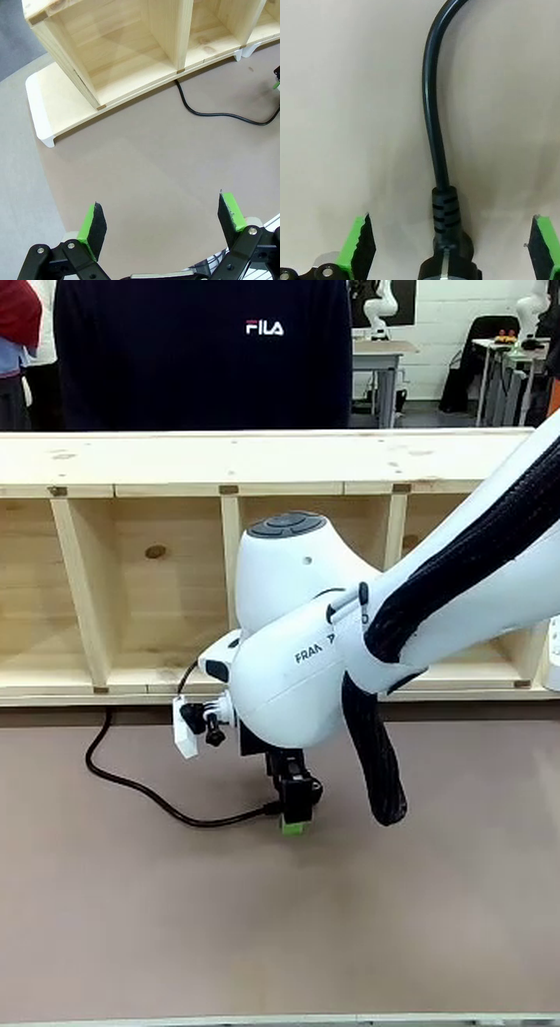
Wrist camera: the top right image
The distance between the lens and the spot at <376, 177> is 0.16 m.
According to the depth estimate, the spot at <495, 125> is 0.15 m from the camera.
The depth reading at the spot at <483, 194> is 0.16 m.
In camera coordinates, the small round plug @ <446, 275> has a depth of 0.14 m.
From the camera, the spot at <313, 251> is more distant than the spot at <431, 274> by 0.04 m.
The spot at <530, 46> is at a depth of 0.13 m.
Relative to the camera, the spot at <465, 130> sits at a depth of 0.15 m.
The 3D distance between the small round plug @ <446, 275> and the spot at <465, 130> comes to 0.07 m.
